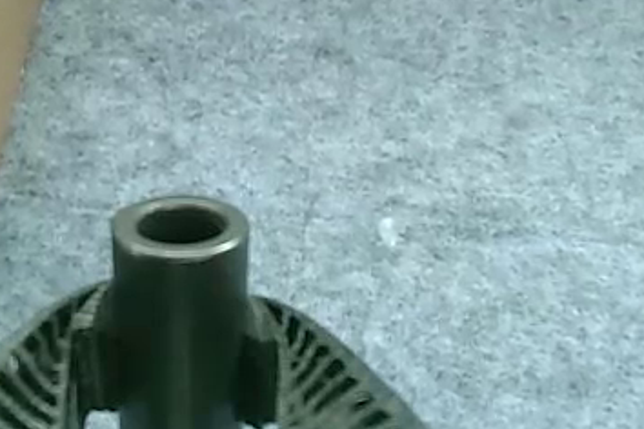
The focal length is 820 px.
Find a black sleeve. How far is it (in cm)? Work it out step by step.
Pixel: (177, 353)
Endpoints: (104, 334), (246, 334)
Size in pixels = 246 - 104 = 142 px
Real size ~ 1.9 cm
Depth = focal length * real size / size in pixels = 820 * 1.9 / 142 = 11.0 cm
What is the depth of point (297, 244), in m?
0.22
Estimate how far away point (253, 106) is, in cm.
24.3
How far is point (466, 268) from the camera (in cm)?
21.7
